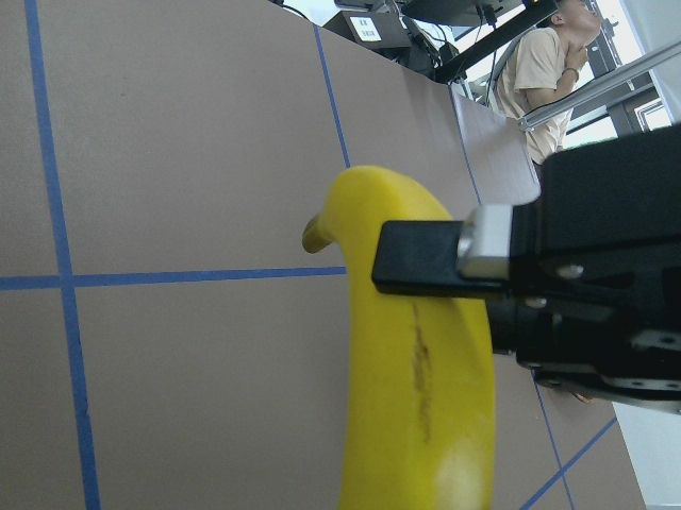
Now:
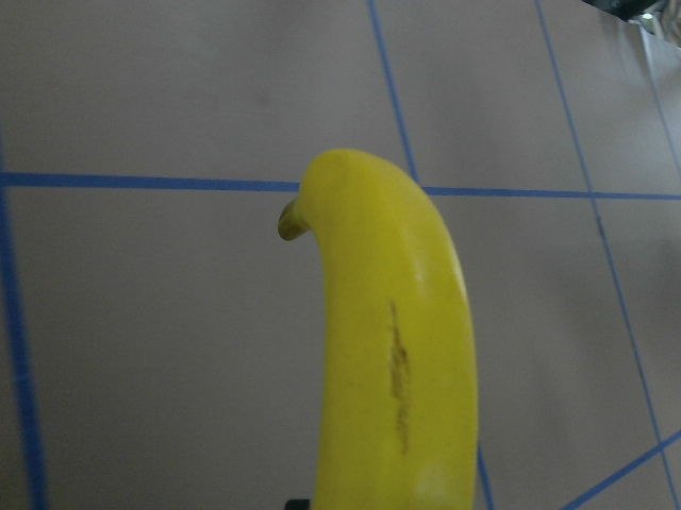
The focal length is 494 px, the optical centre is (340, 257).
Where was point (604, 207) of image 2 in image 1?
hidden
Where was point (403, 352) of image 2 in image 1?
moved
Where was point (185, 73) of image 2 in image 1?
out of view
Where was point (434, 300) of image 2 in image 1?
moved
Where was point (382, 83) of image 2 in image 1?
[15, 127]
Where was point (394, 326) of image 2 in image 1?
moved
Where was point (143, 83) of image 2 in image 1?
out of view
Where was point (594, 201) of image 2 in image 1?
hidden
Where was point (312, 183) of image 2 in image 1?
moved
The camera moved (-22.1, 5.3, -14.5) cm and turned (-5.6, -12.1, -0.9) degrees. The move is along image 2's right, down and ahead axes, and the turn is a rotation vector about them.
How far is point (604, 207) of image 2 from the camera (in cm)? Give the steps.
Match in image 1: hidden, so can't triangulate
Depth ≈ 81.7 cm
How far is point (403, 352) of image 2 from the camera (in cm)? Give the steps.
Match in image 1: it moved, so can't triangulate
Depth ≈ 9.4 cm
